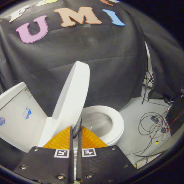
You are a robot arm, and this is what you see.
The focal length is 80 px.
Operator: Would you say the white toilet at pixel (16, 115) lies more than 50 centimeters from where the camera is? (yes/no)
Robot: no
Operator: Going by depth from the camera, is the bare pale floor at pixel (134, 119) the nearer one relative to the spot at pixel (48, 62)? (yes/no)
Robot: no
Operator: Guess how far the spot at pixel (102, 68) is from the lens. [centimetres] Digits only.
Robot: 71.3
Operator: What's the distance to the spot at pixel (48, 35) from the camera position in centimetres? Digits only.
Robot: 48.1
Operator: farther from camera: the spot at pixel (29, 72) than the spot at pixel (135, 133)? (yes/no)
Robot: no
Operator: How far is the spot at pixel (119, 40) from me, looking through this camera in centimetres? Digits only.
Robot: 61.7
Operator: Compute the norm of the vector from the spot at pixel (68, 111) to the white toilet at pixel (16, 115). [centimetres] Digits only.
Robot: 31.5
Operator: What distance is the spot at pixel (68, 111) from the camera at in centimetres? Digits only.
Robot: 12.2
